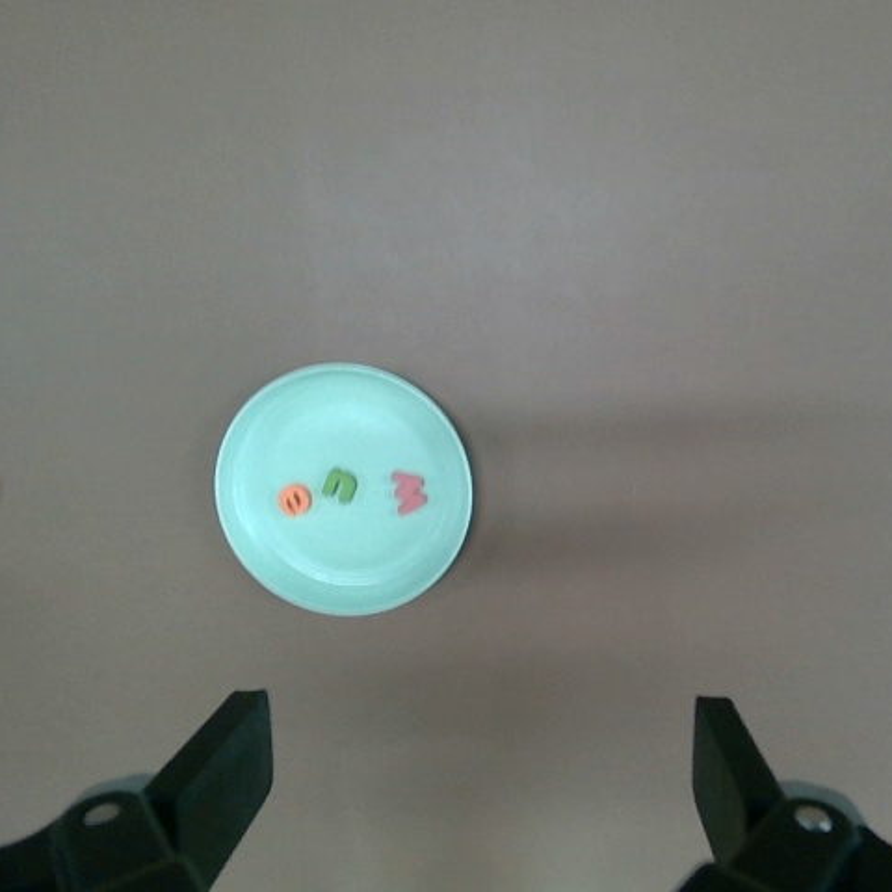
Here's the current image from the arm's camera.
Input: Give me the side offset to the blue plate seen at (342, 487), measured from the fingertips.
A: left 139 millimetres
B: right 139 millimetres
Output: A
Input: How far does the hand need to go straight ahead to be even with the blue plate?
A: 92 millimetres
B: 409 millimetres
C: 194 millimetres
Output: B
